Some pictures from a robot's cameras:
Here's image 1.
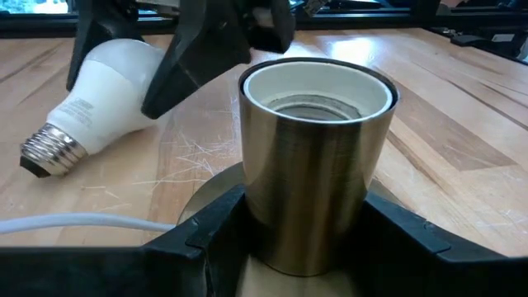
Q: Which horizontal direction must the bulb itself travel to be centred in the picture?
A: Right
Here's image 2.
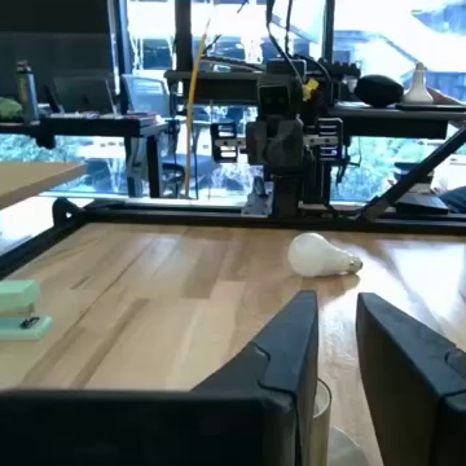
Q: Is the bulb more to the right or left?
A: Right
